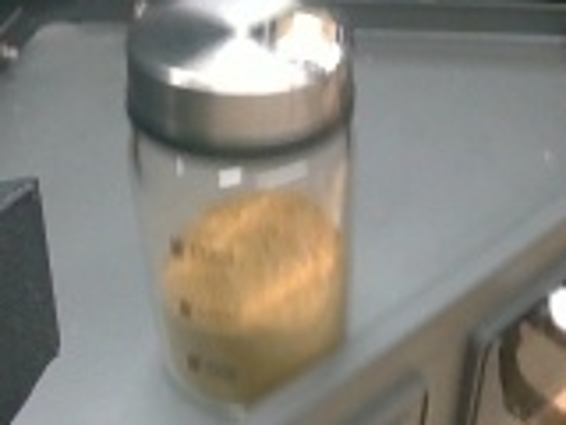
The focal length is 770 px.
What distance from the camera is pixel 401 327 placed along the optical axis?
21.3 cm

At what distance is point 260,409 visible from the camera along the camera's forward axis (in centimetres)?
19.5

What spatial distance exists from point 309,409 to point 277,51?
0.089 m

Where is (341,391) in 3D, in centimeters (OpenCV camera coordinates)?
(1.6, 4.6, 20.3)

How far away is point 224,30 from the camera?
18.7 centimetres

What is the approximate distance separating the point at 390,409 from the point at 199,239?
73 mm

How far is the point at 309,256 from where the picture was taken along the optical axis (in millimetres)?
198

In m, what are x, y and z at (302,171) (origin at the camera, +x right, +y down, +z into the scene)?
(0.005, -0.010, 0.184)

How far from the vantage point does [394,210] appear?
0.961 ft

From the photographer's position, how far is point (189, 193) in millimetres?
187

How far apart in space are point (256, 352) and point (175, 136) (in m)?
0.064

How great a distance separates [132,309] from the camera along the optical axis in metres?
0.274

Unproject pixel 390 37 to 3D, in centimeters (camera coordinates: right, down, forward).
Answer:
(5.7, -9.2, 39.6)

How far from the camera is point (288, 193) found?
0.607 ft

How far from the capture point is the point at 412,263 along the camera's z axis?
27.0cm

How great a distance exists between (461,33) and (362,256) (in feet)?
0.574
